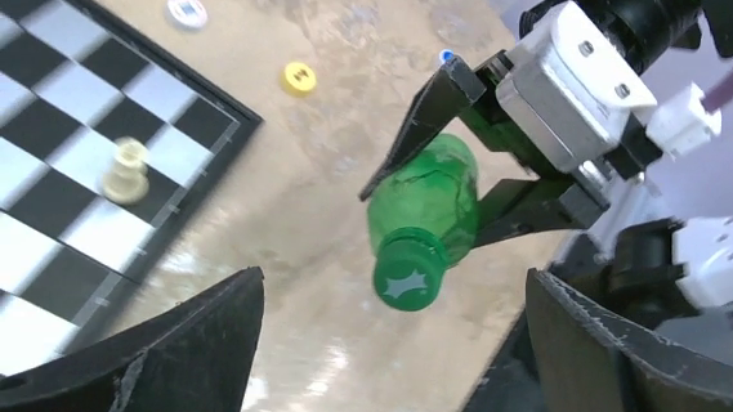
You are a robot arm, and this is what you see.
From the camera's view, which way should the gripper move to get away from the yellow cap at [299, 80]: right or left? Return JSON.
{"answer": "right"}
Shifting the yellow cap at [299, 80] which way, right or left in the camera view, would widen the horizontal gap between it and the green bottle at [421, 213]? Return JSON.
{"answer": "left"}
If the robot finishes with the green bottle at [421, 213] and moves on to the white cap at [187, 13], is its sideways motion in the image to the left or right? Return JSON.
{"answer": "left"}
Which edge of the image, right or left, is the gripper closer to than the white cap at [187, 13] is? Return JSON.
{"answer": "right"}
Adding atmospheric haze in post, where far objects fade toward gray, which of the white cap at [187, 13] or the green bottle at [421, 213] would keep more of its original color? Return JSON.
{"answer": "the green bottle"}
